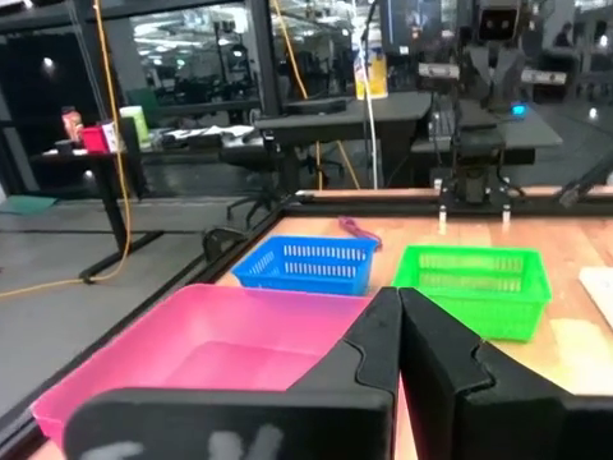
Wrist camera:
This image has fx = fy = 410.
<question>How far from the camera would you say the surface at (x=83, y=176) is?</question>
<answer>450.8 cm</answer>
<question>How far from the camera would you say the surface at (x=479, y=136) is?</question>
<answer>66.0 cm</answer>
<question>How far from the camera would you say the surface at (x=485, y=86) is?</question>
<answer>43.8 cm</answer>
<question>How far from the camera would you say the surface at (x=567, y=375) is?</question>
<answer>34.2 cm</answer>
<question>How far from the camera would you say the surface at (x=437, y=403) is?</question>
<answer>6.9 cm</answer>
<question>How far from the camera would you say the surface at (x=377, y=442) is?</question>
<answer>3.6 cm</answer>
